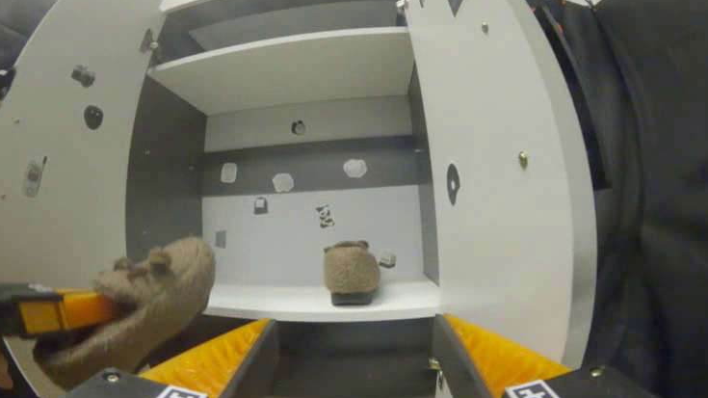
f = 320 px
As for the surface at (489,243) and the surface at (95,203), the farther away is the surface at (95,203).
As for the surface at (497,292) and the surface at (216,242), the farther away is the surface at (216,242).
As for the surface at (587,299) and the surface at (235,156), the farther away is the surface at (235,156).
